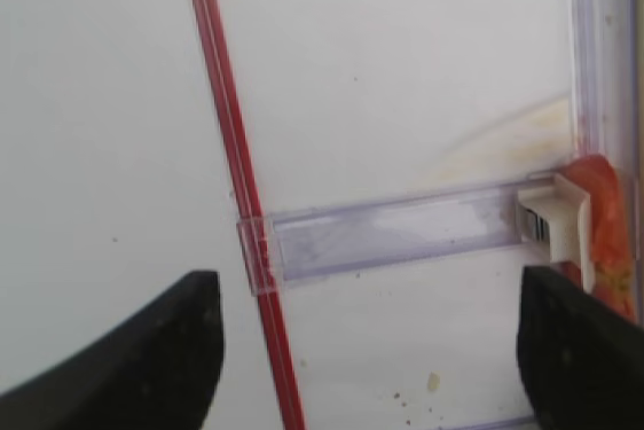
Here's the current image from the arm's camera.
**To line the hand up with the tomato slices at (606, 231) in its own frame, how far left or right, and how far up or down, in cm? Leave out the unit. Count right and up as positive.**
[+9.3, -3.0]

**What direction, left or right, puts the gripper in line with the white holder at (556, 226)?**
right

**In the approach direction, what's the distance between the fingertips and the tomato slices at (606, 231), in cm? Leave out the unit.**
9.5

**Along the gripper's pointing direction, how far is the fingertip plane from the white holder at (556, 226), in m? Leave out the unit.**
0.105

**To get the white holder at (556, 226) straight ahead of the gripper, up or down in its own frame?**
down

